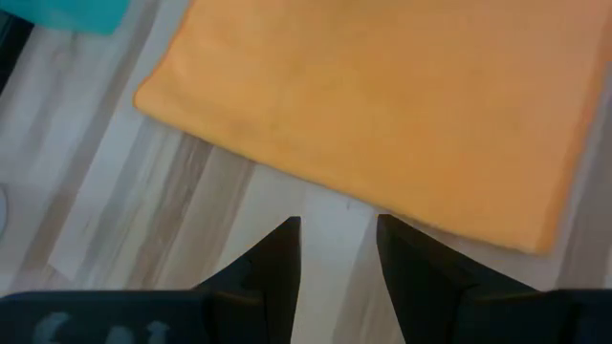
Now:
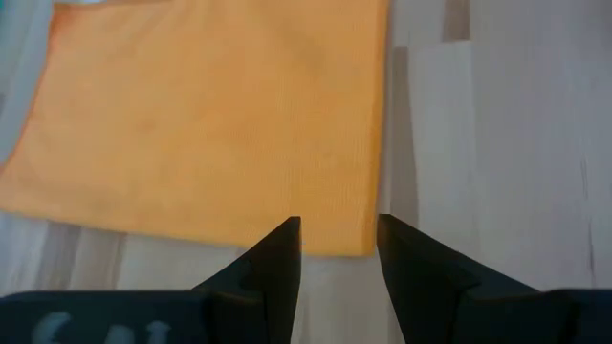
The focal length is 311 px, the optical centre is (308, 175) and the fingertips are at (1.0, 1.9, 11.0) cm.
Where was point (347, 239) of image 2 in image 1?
[522, 231]
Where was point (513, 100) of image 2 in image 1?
out of view
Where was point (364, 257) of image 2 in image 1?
[535, 255]
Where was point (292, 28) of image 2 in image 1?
out of view
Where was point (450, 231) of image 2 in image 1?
out of view
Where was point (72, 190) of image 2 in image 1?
[209, 108]
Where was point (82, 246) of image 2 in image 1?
[211, 163]
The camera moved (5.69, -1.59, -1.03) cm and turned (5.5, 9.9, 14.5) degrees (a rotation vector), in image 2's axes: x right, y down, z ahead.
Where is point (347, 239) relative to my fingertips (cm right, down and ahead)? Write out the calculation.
In image 1: (522, 231)
Lens distortion: small
Without the rotation = (522, 231) rotated by (-5.5, -9.9, -14.5) degrees = (463, 210)
Shift in x = 463 − 347 = 116 px
Pixels from centre = 463 − 308 = 155 px
Depth = (focal length × move right − pixels from centre × move ahead) / shift = (311 × 5.69 − 155 × (-1.03)) / 116 = (1769.59 − (-159.65)) / 116 = 1929.24 / 116 = 16.6 cm
Right of the camera = (x − centre x) × depth / focal length = (347 − 308) × 16.6 / 311 = 2.1 cm
Down from the camera = (y − centre y) × depth / focal length = (239 − 175) × 16.6 / 311 = 3.4 cm
Offset = (right, down, depth) − fingertips = (2.1, 3.4, 16.6) − (1.0, 1.9, 11.0) = (1.1, 1.5, 5.6) cm
Is that point where the fingertips would close? no
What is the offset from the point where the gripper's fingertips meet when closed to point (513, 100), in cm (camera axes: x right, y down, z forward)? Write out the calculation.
In image 1: out of view, so can't triangulate
Depth by eye ≈ 16.4 cm
Right of the camera ≈ 11.0 cm
Down from the camera ≈ -4.0 cm
Offset = (right, down, depth) − fingertips = (11.0, -4.0, 16.4) − (1.0, 1.9, 11.0) = (10.0, -5.9, 5.4) cm
Is that point where the fingertips would close? no
